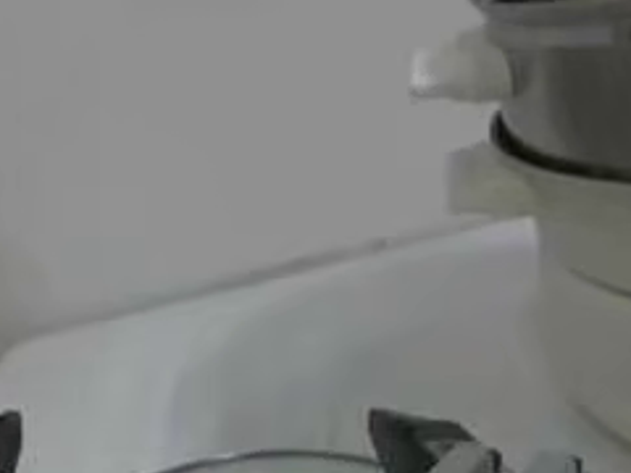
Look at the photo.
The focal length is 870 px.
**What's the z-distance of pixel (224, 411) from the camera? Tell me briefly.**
The distance from the camera to pixel (224, 411) is 575 millimetres.

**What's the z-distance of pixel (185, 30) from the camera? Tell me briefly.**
The distance from the camera to pixel (185, 30) is 699 millimetres.

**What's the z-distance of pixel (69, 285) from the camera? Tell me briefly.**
The distance from the camera to pixel (69, 285) is 768 millimetres.

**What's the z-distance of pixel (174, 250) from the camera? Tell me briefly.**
The distance from the camera to pixel (174, 250) is 762 millimetres.

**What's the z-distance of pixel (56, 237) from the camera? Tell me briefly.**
The distance from the camera to pixel (56, 237) is 752 millimetres.

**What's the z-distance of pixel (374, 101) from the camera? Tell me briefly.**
The distance from the camera to pixel (374, 101) is 728 millimetres.

